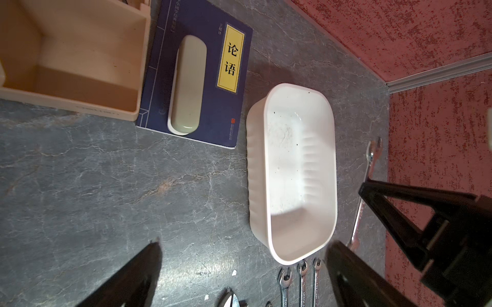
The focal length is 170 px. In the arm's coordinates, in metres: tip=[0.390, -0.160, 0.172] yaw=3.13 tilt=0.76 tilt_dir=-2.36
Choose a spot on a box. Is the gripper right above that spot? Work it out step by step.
Box: at (292, 173)
Going straight down, the gripper lands at: (177, 198)
Error right in the image ≈ 0.220 m
Error up in the image ≈ 0.023 m
Image right, in the arm's axes = (cos(yaw), sin(yaw)) = (cos(3.13), sin(3.13)) = (-1.000, 0.012)
Image up, in the arm's axes = (-sin(yaw), cos(yaw)) = (-0.012, -1.000)
Move = error right × image right + error up × image up = 0.220 × (-1.000, 0.012) + 0.023 × (-0.012, -1.000) = (-0.220, -0.020) m
New position = tip + move = (0.390, -0.160) + (-0.220, -0.020) = (0.170, -0.180) m
Distance to move = √((-0.220)² + (-0.020)²) = 0.221 m
Lined up (within 0.02 m)? 0.221 ≥ 0.02, so no
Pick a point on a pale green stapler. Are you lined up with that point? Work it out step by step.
Pale green stapler: at (186, 84)
Going straight down, the gripper lands at: (177, 198)
Error right in the image ≈ -0.002 m
Error up in the image ≈ 0.125 m
Image right, in the arm's axes = (cos(yaw), sin(yaw)) = (cos(3.13), sin(3.13)) = (-1.000, 0.012)
Image up, in the arm's axes = (-sin(yaw), cos(yaw)) = (-0.012, -1.000)
Move = error right × image right + error up × image up = -0.002 × (-1.000, 0.012) + 0.125 × (-0.012, -1.000) = (0.001, -0.125) m
New position = tip + move = (0.390, -0.160) + (0.001, -0.125) = (0.391, -0.285) m
Distance to move = √(0.001² + (-0.125)²) = 0.125 m
Lined up (within 0.02 m)? 0.125 ≥ 0.02, so no
